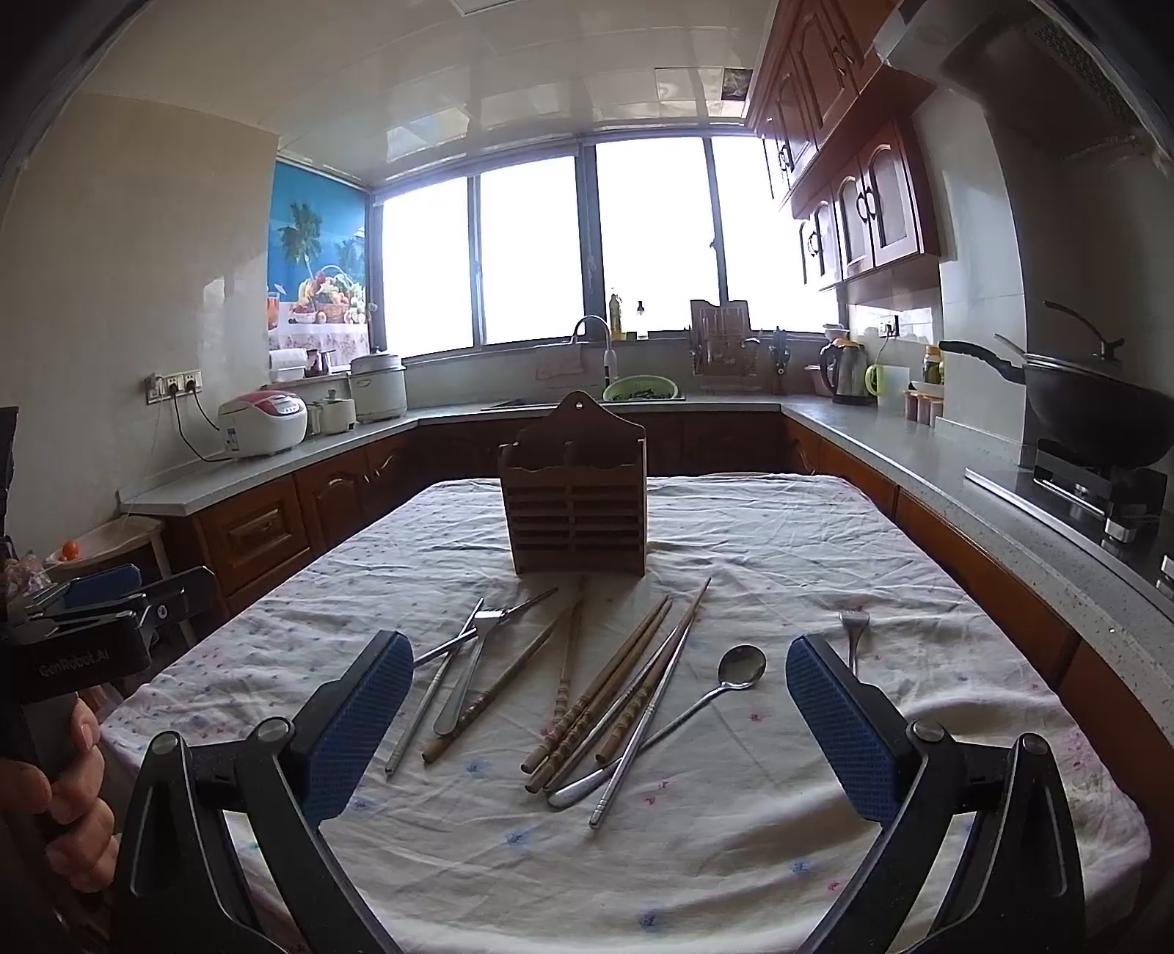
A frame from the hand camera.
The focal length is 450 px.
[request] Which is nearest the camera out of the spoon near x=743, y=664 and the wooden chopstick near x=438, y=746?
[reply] The wooden chopstick.
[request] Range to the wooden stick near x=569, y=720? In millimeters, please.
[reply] 257 mm.
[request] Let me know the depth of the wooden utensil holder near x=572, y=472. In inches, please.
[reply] 17.3 in.
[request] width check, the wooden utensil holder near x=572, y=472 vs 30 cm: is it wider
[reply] No.
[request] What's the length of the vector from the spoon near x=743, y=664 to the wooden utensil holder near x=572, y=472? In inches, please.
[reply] 9.5 in.
